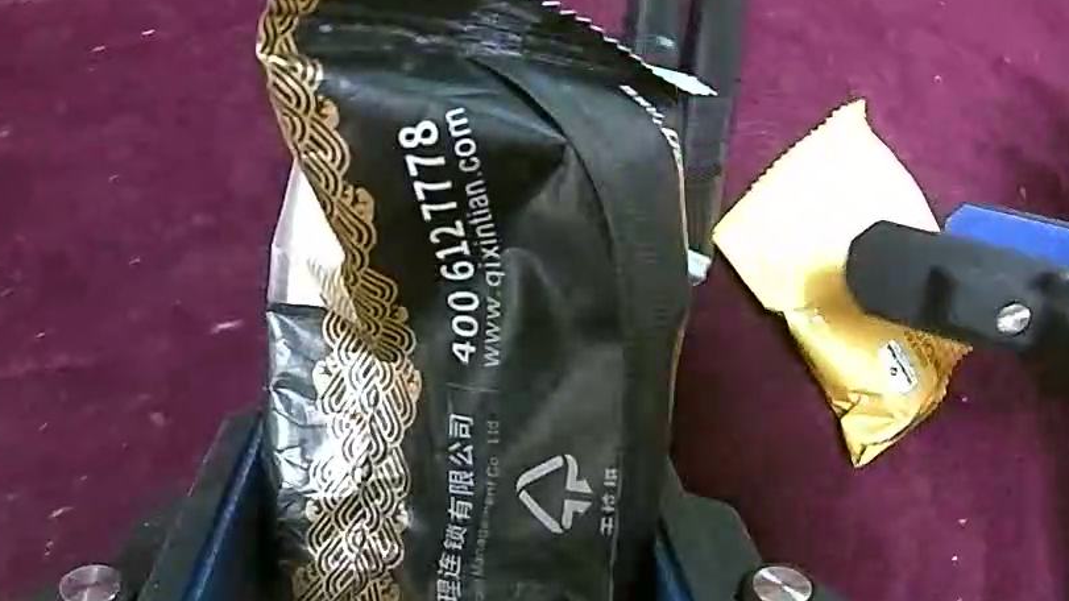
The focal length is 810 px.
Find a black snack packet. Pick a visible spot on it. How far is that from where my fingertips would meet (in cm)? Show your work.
Where the fingertips would meet: at (426, 438), depth: about 13.1 cm
Black snack packet: at (479, 256), depth: about 8.3 cm
Ahead = object depth - fingertip depth = 8.3 - 13.1 = -4.8 cm
Right of the fingertips: about 0.5 cm
Down from the fingertips: about -3.2 cm
Distance = sqrt(ahead^2 + right^2 + down^2) = sqrt((-4.8)^2 + 0.5^2 + (-3.2)^2) = 5.8 cm
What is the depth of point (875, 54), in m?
0.232
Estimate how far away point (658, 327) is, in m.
0.088
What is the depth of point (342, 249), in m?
0.090
